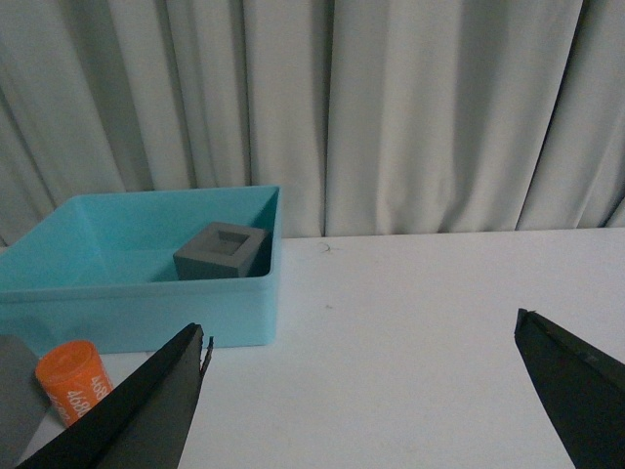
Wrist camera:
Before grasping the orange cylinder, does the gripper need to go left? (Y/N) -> Y
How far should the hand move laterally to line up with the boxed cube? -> left 0.121 m
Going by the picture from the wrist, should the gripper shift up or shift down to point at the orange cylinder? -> down
